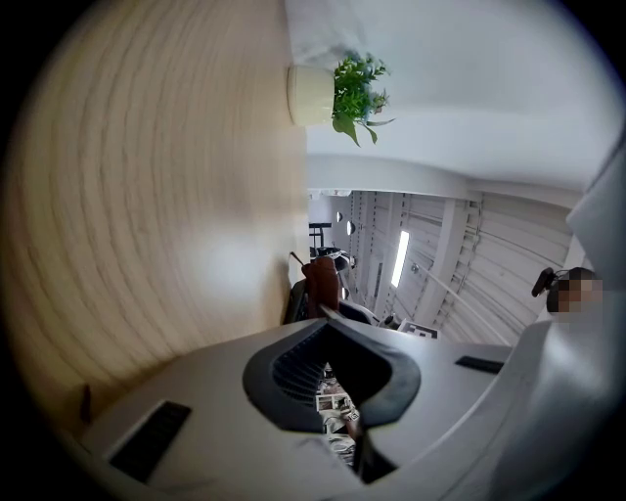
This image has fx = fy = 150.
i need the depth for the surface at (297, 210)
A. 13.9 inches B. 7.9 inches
A
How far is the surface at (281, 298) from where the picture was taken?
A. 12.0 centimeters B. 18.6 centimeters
B
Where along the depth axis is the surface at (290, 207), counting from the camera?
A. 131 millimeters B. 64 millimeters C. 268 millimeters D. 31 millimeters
C
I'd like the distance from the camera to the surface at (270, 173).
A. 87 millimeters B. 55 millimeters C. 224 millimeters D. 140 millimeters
D
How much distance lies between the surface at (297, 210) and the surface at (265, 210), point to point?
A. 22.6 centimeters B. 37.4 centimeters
A
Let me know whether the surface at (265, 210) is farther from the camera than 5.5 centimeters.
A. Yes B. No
A
